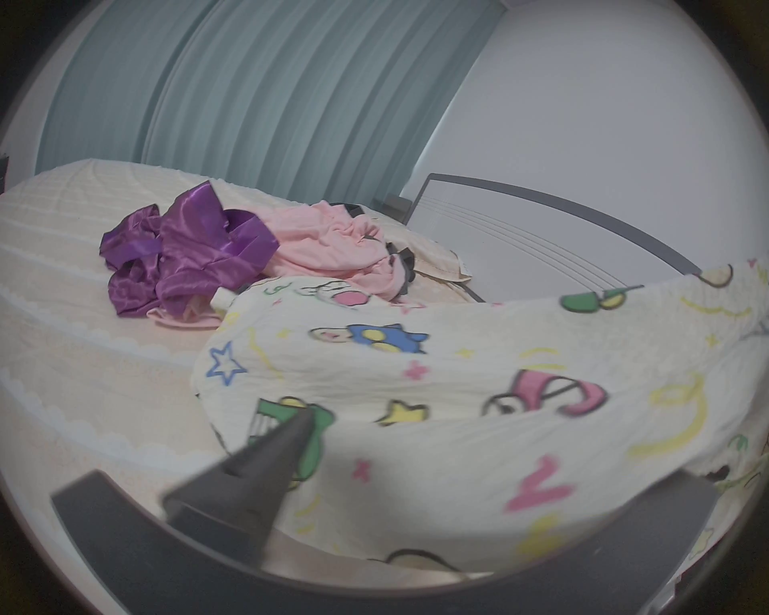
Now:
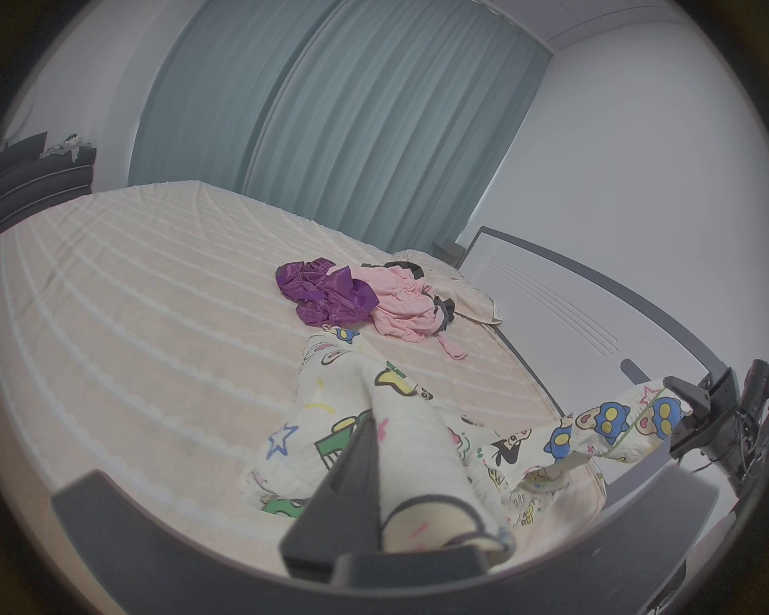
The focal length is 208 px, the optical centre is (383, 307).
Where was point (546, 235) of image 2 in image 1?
[514, 172]
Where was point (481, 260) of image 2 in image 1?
[434, 210]
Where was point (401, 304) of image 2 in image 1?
[329, 253]
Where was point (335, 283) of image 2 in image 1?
[182, 218]
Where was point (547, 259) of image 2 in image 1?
[520, 198]
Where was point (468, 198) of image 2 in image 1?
[411, 146]
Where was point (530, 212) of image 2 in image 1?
[489, 151]
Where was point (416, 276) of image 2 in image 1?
[353, 214]
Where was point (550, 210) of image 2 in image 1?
[514, 146]
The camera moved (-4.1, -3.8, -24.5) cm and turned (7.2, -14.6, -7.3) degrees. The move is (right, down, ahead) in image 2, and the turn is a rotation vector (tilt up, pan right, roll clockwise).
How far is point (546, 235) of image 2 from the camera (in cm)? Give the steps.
In image 1: (514, 172)
Lens distortion: too large to triangulate
Estimated depth: about 79.1 cm
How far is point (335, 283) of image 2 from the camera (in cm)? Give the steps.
In image 1: (182, 218)
Lens distortion: too large to triangulate
Estimated depth: about 44.2 cm
